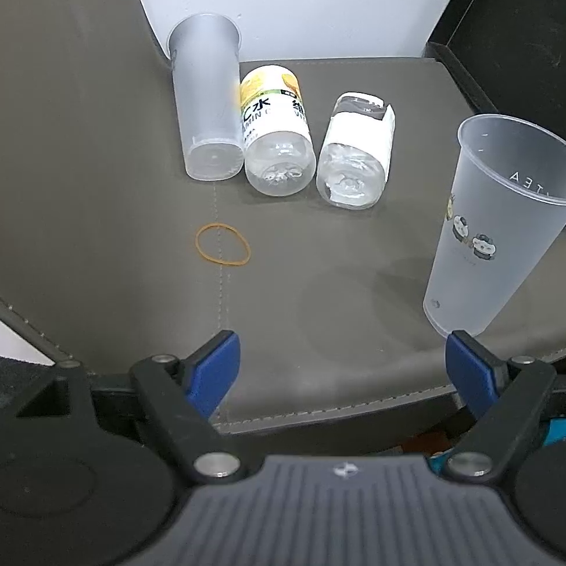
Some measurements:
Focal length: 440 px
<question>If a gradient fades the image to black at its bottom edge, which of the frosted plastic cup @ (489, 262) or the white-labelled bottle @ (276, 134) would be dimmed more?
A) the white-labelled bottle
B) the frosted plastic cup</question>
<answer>B</answer>
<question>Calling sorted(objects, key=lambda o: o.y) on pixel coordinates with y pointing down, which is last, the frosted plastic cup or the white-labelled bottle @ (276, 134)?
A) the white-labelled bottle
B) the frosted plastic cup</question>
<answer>B</answer>
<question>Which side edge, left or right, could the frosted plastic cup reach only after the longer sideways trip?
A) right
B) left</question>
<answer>B</answer>
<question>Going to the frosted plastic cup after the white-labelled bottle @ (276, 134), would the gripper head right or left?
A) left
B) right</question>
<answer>B</answer>
